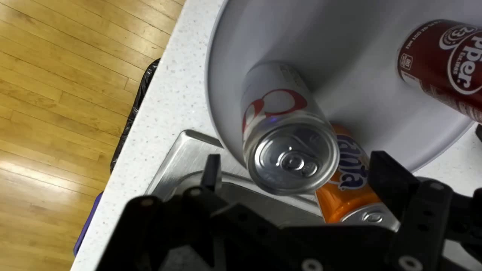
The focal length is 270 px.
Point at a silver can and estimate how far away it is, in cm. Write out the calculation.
Pixel: (290, 146)
Edge pixels: (242, 131), (330, 124)
Span in pixels = √((330 - 242)² + (131 - 124)²) = 88 px
Real span ≈ 5.3 cm
Depth = focal length · real span / span in pixels = 270 · 5.3 / 88 = 16.3 cm
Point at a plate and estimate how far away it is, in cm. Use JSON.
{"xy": [337, 38], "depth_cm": 22.8}
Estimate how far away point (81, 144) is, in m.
1.25
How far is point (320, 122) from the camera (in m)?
0.15
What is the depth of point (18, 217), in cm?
143.1
